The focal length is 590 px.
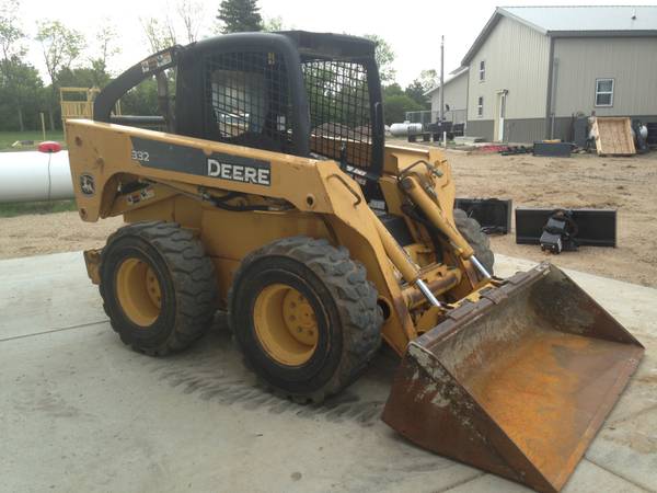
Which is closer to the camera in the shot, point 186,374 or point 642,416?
point 642,416

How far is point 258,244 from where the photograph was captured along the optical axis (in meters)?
3.80

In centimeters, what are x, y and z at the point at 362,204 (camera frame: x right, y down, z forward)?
(20, -24, 336)

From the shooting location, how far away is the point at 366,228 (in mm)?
3303

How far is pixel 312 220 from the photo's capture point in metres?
3.50

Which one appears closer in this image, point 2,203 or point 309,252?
point 309,252

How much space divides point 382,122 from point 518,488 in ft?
8.72

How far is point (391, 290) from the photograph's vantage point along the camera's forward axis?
10.8ft

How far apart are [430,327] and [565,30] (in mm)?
22389

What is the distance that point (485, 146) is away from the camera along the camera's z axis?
77.5ft

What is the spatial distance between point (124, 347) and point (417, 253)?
2.20 metres

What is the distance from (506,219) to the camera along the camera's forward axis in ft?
25.3

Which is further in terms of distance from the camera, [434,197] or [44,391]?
[434,197]

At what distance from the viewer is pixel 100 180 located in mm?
4211

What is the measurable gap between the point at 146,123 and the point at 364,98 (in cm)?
189

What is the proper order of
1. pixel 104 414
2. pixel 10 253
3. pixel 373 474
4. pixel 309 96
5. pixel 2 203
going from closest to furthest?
pixel 373 474
pixel 104 414
pixel 309 96
pixel 10 253
pixel 2 203

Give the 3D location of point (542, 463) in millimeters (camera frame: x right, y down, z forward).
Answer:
(927, 942, 2568)

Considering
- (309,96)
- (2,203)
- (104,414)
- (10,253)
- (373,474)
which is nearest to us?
(373,474)

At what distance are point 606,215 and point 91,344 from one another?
567cm

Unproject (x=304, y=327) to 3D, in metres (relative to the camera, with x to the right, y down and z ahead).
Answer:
(-0.13, 0.46, 3.35)

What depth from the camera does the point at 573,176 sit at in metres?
13.8

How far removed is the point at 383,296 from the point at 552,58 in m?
22.3

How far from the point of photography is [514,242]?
7.31 m
